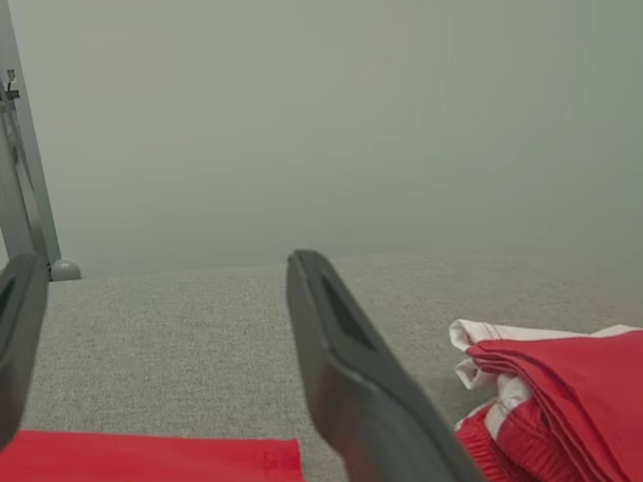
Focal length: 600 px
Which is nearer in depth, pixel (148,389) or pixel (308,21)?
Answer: Pixel (148,389)
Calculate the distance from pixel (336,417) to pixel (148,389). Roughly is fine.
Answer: Around 284 mm
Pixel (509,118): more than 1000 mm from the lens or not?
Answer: No
